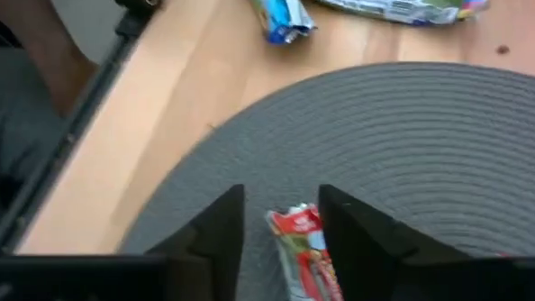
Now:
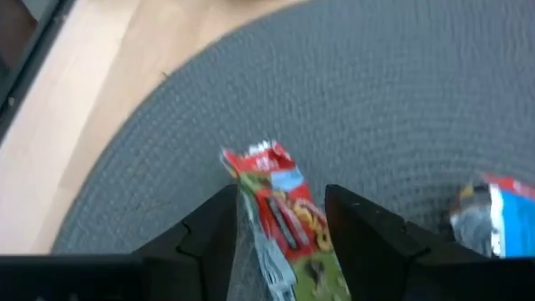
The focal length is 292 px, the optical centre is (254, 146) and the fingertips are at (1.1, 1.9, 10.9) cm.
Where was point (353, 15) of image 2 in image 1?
[384, 87]
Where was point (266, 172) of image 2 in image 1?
[304, 232]
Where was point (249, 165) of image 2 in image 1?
[290, 223]
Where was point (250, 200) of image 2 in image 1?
[289, 256]
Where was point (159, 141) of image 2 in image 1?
[205, 189]
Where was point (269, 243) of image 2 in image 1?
[306, 300]
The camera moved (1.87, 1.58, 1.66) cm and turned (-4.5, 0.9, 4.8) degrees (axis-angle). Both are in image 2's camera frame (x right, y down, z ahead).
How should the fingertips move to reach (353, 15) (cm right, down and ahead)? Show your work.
Match in image 1: (384, 87)
Lens distortion: small
With the camera's turn undone = (384, 87) rotated by (4.5, -0.9, -4.8) degrees = (375, 52)
Parallax in y = 52 - 15 = 37 px
Pixels from centre = 52 - 146 = -94 px
Depth = (focal length * move down - pixels from centre * move ahead) / parallax = (292 * 1.58 - (-94) * 1.66) / 37 = (461.36 - (-156.04)) / 37 = 617.4 / 37 = 16.7 cm
Right of the camera = (x - centre x) * depth / focal length = (353 - 254) * 16.7 / 292 = 5.7 cm
Down from the camera = (y - centre y) * depth / focal length = (15 - 146) * 16.7 / 292 = -7.5 cm
From the fingertips = (right, down, depth) - fingertips = (5.7, -7.5, 16.7) - (1.1, 1.9, 10.9) = (4.6, -9.4, 5.8) cm
Between the fingers? no
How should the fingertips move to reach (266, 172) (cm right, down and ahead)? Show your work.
Match in image 1: (304, 232)
Lens distortion: small
With the camera's turn undone = (304, 232) rotated by (4.5, -0.9, -4.8) degrees = (304, 203)
Parallax in x = 304 - 266 = 38 px
Pixels from centre = 304 - 254 = 50 px
Depth = (focal length * move right - pixels from centre * move ahead) / parallax = (292 * 1.87 - 50 * 1.66) / 38 = (546.04 - 83) / 38 = 463.04 / 38 = 12.2 cm
Right of the camera = (x - centre x) * depth / focal length = (266 - 254) * 12.2 / 292 = 0.5 cm
Down from the camera = (y - centre y) * depth / focal length = (172 - 146) * 12.2 / 292 = 1.1 cm
From the fingertips = (right, down, depth) - fingertips = (0.5, 1.1, 12.2) - (1.1, 1.9, 10.9) = (-0.6, -0.8, 1.3) cm
Between the fingers? maybe
